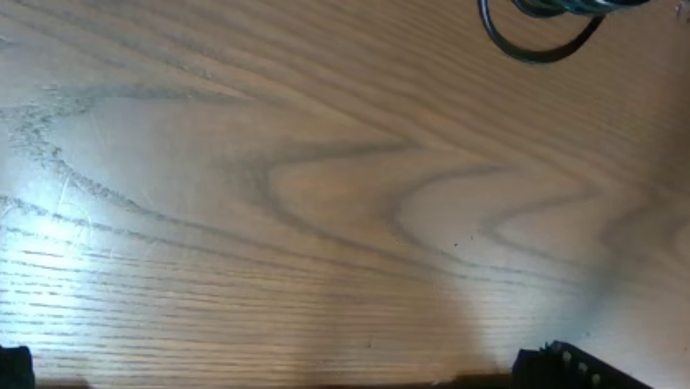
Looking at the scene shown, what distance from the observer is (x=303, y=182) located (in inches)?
11.73

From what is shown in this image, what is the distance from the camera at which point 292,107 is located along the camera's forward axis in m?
0.27

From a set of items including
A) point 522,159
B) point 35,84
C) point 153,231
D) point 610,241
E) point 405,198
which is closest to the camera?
point 35,84

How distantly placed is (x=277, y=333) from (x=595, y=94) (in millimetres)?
265

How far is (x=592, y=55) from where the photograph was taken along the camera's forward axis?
359 millimetres

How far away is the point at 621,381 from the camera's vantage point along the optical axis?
0.08 meters

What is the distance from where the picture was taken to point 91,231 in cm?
25.0

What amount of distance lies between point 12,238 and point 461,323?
336 mm

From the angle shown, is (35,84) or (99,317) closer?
(35,84)

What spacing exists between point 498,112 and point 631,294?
1.048 ft

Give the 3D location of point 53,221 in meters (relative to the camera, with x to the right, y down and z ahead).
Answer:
(-0.137, 0.013, 0.237)

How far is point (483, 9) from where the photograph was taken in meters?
0.30

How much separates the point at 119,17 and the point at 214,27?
1.63 inches

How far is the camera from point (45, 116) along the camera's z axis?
0.698 feet

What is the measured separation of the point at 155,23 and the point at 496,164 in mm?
239

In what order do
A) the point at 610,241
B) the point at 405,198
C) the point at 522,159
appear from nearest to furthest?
the point at 405,198 < the point at 522,159 < the point at 610,241

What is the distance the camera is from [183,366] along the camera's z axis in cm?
32.4

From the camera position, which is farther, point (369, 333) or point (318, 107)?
point (369, 333)

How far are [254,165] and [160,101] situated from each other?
0.203 ft

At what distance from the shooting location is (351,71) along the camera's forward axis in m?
0.28

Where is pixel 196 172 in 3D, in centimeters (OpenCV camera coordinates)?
(-7.5, -1.1, 26.2)

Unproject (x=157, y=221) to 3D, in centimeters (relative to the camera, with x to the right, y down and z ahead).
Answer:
(-9.6, 1.4, 26.5)

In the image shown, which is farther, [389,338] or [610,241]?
[610,241]
